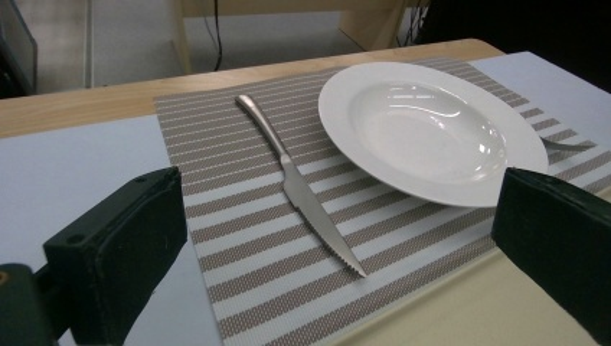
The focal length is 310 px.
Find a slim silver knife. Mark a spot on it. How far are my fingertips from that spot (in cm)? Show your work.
Where the fingertips would meet: pixel (333, 190), depth ≈ 11.2 cm
Slim silver knife: pixel (299, 189), depth ≈ 26.1 cm
Forward = object depth - fingertip depth = 26.1 - 11.2 = 14.9 cm
Right of the fingertips ≈ -1.5 cm
Down from the fingertips ≈ 0.8 cm
Distance = √(forward² + right² + down²) = √(14.9² + (-1.5)² + 0.8²) = 15.0 cm
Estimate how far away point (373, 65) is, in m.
0.358
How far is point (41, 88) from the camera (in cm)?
143.9
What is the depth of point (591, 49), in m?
0.852
